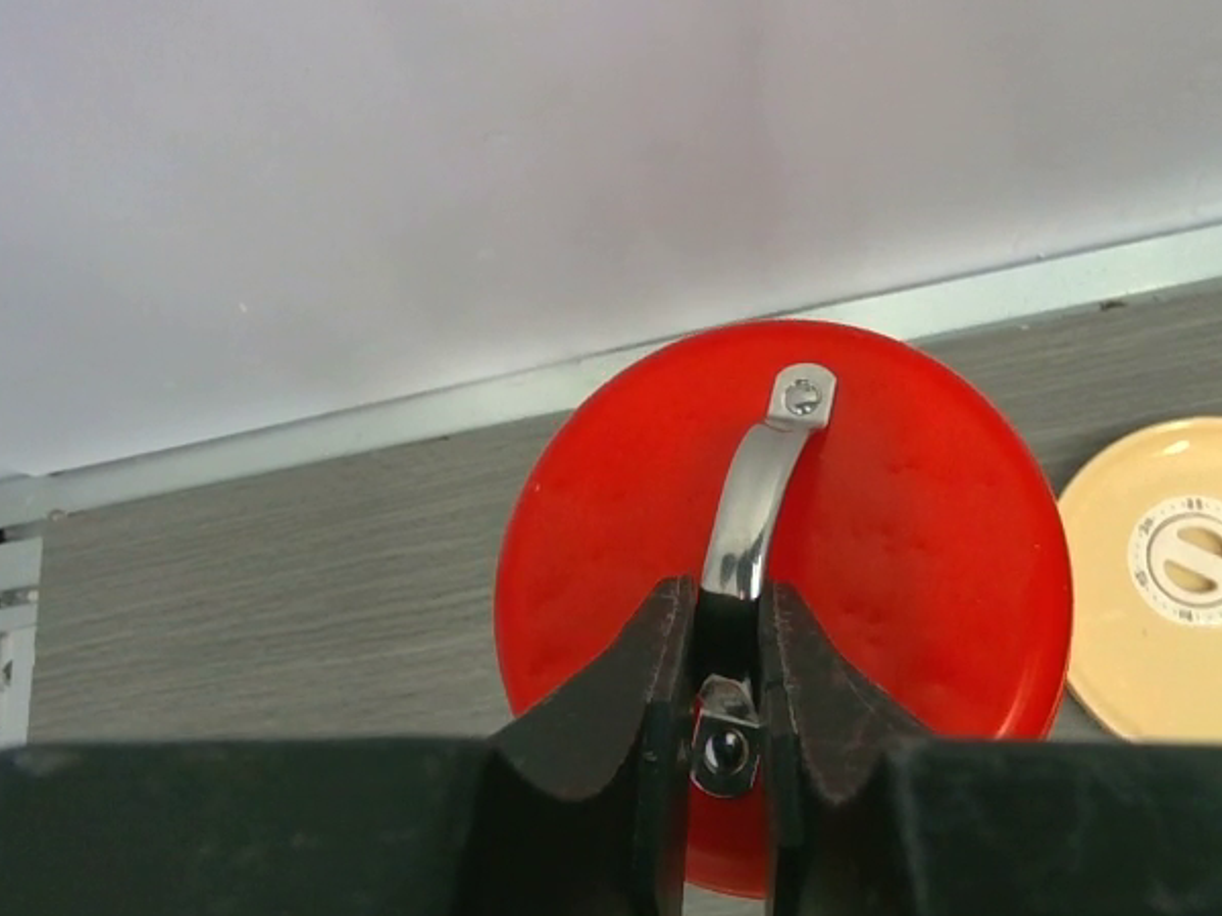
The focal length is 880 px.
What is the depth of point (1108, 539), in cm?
28.9
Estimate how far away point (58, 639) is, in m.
0.353
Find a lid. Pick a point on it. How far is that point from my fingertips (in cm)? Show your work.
Where the fingertips would meet: at (721, 601), depth ≈ 14.9 cm
Lid: at (919, 545), depth ≈ 14.6 cm
Ahead = object depth − fingertip depth = 14.6 − 14.9 = -0.3 cm
Right of the fingertips ≈ 3.3 cm
Down from the fingertips ≈ -0.9 cm
Total distance = √(ahead² + right² + down²) = √((-0.3)² + 3.3² + (-0.9)²) = 3.4 cm
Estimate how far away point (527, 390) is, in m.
0.352
